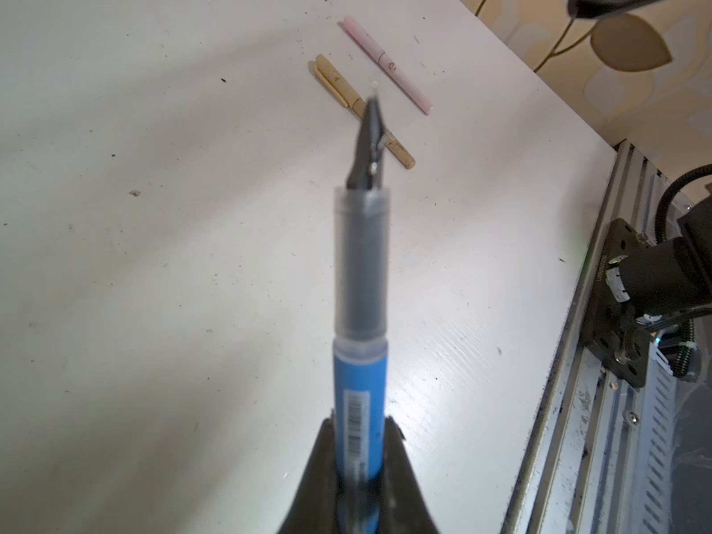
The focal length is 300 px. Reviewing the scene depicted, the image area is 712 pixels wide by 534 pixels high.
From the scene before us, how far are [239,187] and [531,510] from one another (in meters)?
0.300

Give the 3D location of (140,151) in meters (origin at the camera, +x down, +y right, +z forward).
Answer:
(-0.075, -0.150, 0.209)

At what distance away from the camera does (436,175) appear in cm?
30.1

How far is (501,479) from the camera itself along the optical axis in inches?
8.23

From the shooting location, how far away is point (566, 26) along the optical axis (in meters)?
0.461

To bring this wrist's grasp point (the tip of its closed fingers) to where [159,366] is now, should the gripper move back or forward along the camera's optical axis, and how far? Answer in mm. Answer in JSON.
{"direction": "forward", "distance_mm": 74}

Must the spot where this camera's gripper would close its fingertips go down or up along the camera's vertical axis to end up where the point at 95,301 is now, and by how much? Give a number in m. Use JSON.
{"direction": "up", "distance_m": 0.033}

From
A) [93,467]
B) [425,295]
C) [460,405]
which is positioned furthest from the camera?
[425,295]

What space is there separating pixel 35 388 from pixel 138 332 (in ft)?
0.150

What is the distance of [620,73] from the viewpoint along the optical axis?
1.492ft

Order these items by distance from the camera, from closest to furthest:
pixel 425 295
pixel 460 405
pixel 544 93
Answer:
pixel 460 405 → pixel 425 295 → pixel 544 93

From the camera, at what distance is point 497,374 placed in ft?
0.785

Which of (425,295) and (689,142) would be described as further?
(689,142)

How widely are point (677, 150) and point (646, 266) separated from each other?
337 mm

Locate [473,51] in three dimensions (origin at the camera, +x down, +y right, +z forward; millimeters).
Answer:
(-286, 168, 421)

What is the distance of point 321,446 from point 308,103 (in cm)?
27.6

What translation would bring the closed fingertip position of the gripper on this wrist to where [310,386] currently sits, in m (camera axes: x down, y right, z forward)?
(0.020, -0.029, 0.096)

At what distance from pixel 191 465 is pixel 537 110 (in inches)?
20.96

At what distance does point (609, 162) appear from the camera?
43.8cm

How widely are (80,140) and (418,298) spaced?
25.7 centimetres

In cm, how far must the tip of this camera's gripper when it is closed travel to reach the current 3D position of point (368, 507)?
2.3

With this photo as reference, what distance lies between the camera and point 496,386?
23.5 centimetres

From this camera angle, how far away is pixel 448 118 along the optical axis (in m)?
0.342

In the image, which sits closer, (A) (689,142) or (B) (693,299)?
(B) (693,299)

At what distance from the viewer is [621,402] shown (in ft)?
0.875

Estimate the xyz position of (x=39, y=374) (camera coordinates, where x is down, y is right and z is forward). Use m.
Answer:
(0.050, -0.157, 0.151)

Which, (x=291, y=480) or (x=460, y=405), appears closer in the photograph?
(x=291, y=480)
